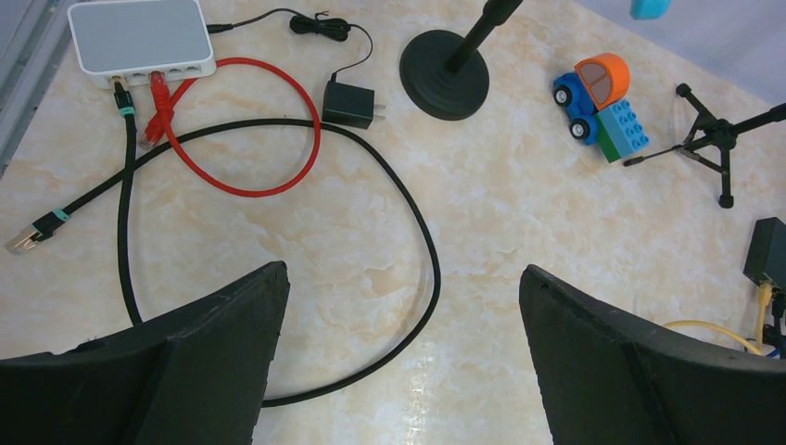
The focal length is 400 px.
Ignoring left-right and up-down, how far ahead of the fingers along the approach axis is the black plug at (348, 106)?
0.262 m.
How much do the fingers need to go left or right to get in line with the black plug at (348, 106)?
Left 0.052 m.
